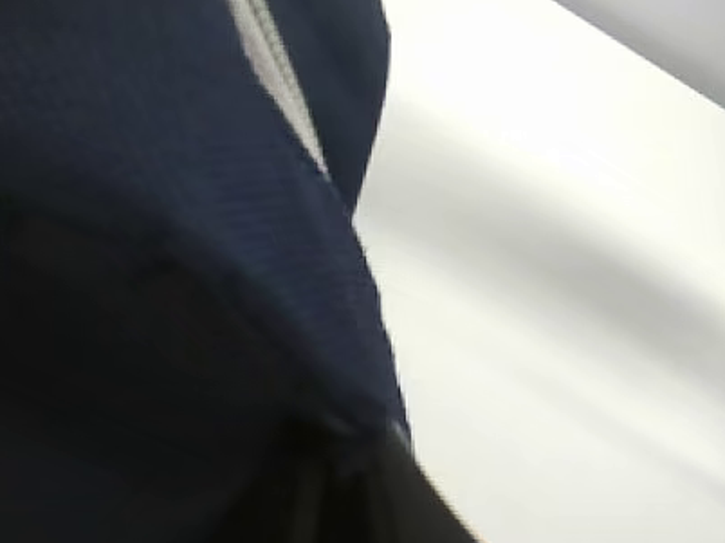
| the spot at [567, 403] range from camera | 44.1 cm |
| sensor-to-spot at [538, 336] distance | 46.1 cm |
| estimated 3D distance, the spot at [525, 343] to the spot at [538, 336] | 1.2 cm |
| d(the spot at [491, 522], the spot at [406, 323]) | 10.1 cm |
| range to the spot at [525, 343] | 45.3 cm |
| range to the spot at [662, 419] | 46.2 cm |
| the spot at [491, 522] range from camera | 37.9 cm |
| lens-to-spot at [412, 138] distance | 51.8 cm |
